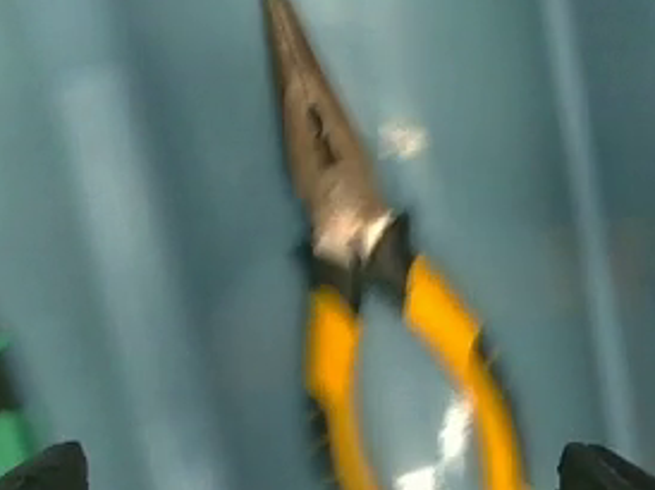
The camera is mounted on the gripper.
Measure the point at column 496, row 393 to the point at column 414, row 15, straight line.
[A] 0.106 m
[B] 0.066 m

[A]

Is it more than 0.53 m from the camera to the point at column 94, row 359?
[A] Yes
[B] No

[B]

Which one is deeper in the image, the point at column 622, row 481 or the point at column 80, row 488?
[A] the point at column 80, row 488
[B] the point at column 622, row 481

[A]

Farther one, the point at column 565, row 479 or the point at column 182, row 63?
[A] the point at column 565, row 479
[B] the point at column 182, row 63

[B]

